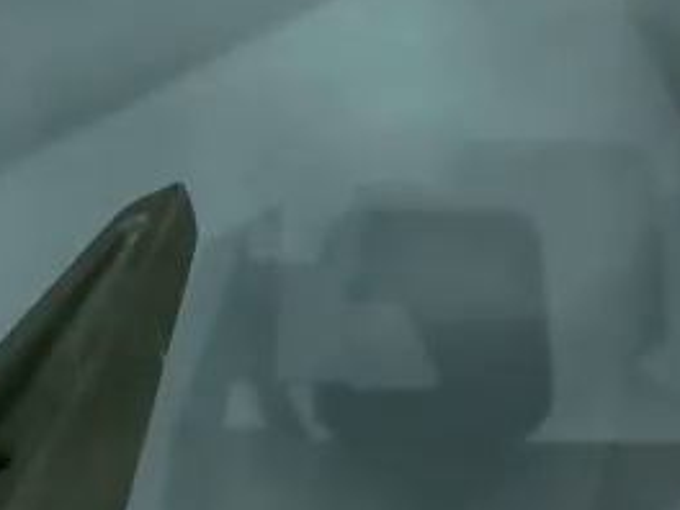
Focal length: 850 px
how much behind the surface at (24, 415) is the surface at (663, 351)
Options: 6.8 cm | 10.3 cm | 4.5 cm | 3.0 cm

6.8 cm

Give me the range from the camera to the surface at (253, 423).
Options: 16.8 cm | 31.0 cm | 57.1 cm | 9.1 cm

16.8 cm

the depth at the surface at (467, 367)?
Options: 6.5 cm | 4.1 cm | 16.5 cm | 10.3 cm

16.5 cm

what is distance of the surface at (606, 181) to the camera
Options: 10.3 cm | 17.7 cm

17.7 cm

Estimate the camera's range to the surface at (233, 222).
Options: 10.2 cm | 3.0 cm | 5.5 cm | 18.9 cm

18.9 cm

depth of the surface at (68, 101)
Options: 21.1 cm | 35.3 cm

21.1 cm

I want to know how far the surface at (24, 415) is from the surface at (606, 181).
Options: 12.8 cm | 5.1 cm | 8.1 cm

12.8 cm

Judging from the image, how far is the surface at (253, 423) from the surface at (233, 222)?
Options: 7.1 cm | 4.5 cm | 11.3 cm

4.5 cm

